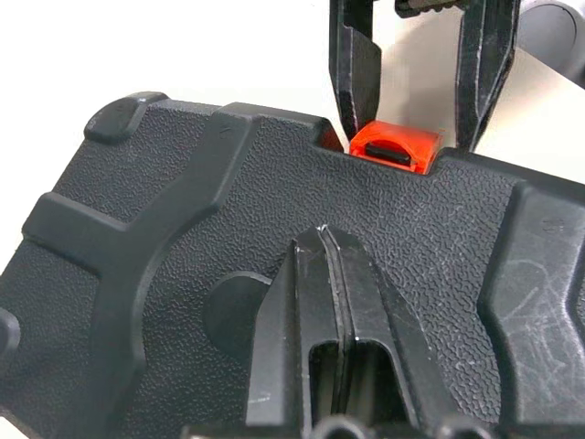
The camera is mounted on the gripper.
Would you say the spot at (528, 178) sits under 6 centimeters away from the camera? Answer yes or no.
no
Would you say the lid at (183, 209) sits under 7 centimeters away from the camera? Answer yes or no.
no
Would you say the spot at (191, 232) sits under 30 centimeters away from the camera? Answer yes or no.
yes
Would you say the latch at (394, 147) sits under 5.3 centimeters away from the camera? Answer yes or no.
no
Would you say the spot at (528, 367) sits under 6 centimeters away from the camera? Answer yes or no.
no
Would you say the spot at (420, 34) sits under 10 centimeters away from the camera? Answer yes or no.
no
